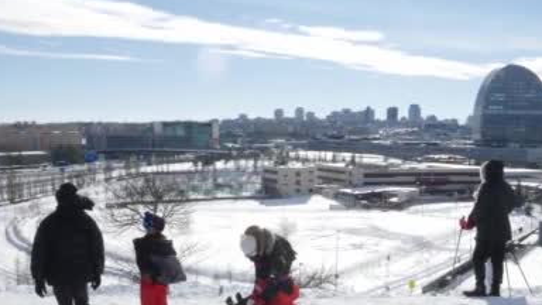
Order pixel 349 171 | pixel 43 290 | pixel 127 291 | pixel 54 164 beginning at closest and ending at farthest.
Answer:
pixel 43 290
pixel 127 291
pixel 349 171
pixel 54 164

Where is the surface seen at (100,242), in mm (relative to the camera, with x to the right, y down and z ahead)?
(-930, 490, 3702)

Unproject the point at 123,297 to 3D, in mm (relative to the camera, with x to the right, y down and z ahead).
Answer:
(-1593, 1562, 7283)

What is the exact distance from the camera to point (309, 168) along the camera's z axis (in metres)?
51.6

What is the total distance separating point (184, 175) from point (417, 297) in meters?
53.1

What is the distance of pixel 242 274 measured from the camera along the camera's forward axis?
19.8 meters

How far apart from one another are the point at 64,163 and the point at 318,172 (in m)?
29.0

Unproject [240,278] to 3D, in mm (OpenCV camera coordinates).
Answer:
(-853, 3547, 18991)

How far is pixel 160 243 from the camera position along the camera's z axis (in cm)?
400

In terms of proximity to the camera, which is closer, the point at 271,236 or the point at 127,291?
the point at 271,236

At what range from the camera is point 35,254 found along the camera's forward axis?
361 centimetres

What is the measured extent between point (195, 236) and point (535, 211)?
20079 mm

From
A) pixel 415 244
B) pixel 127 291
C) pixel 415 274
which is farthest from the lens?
pixel 415 244

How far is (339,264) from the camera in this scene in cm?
2185

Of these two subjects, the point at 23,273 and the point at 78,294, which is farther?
the point at 23,273

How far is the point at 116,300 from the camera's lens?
6.91 meters

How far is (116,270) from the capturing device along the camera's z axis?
2049 cm

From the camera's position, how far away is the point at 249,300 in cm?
478

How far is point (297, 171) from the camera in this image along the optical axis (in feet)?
165

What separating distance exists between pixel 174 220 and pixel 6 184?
2735 cm

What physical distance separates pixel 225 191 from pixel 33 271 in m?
45.9

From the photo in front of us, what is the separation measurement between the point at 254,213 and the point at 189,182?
1588 centimetres

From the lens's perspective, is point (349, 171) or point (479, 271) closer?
point (479, 271)
